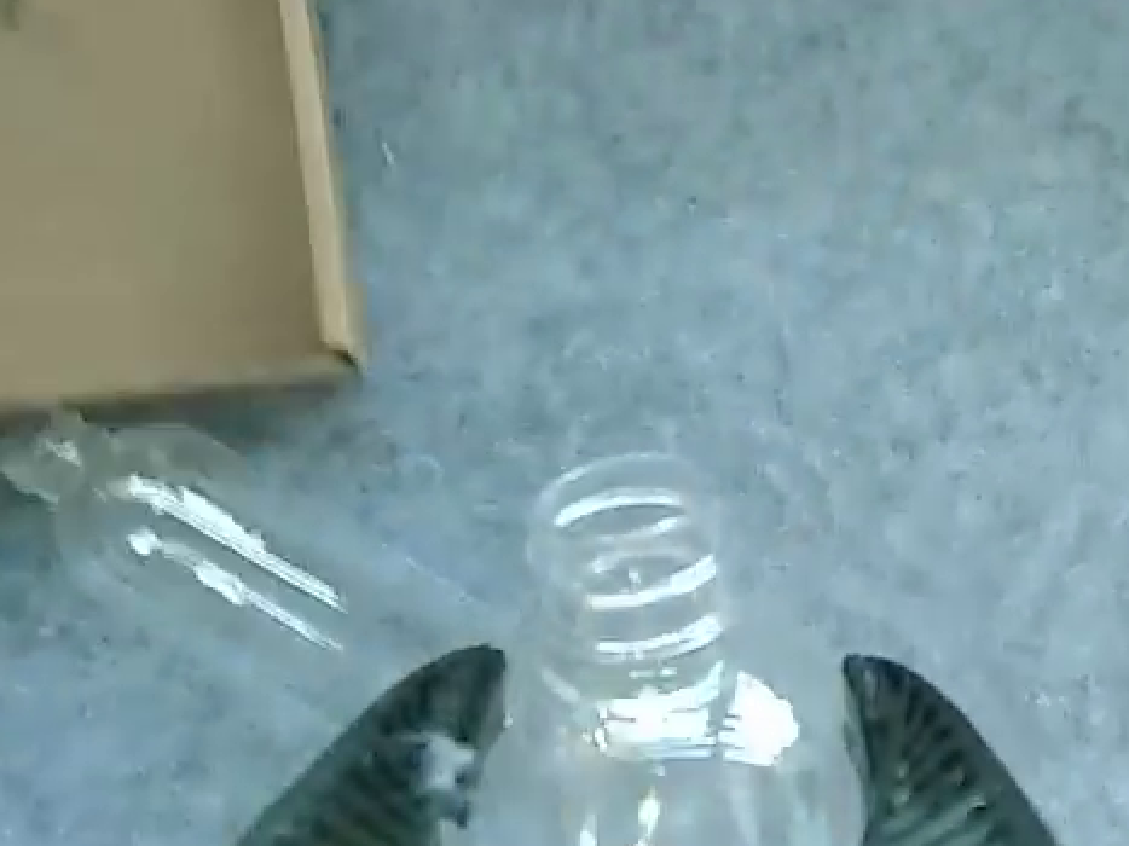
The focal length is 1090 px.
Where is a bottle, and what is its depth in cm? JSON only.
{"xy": [238, 574], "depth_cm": 26.0}
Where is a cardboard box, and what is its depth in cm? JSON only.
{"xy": [126, 216], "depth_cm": 25.6}
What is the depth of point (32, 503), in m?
0.253
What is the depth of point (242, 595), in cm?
26.0
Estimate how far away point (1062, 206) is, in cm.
29.6
